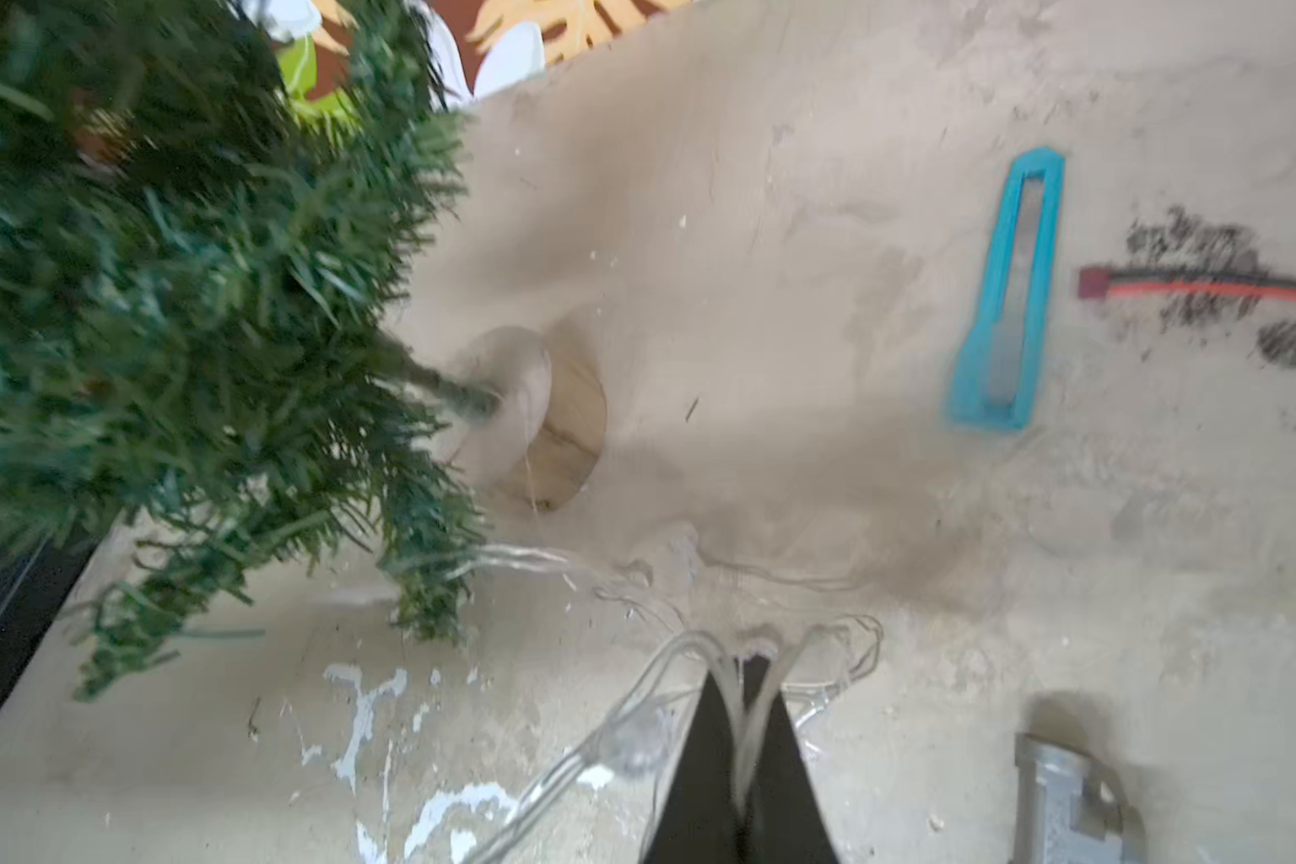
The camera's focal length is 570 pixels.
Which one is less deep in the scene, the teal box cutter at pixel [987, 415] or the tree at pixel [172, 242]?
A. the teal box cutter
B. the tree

B. the tree

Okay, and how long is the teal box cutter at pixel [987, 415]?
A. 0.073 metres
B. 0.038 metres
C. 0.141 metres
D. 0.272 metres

C. 0.141 metres

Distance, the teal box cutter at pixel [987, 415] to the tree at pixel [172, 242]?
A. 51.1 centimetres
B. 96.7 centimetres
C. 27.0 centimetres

C. 27.0 centimetres

